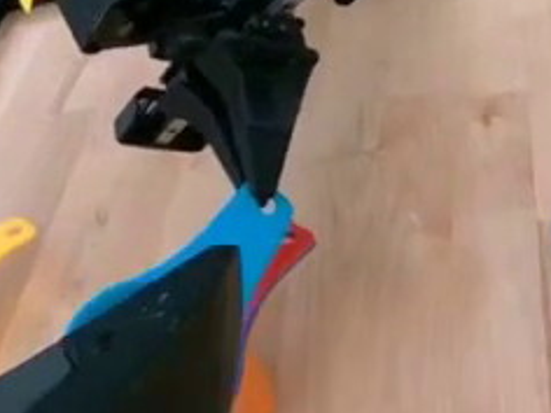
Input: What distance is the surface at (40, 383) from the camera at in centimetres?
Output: 6.9 cm, roughly.
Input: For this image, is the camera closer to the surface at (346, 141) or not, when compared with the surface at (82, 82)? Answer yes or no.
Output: Yes
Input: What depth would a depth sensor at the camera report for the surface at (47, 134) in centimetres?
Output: 60.6 cm or so.
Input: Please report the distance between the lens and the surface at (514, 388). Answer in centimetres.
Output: The depth is 34.9 cm.
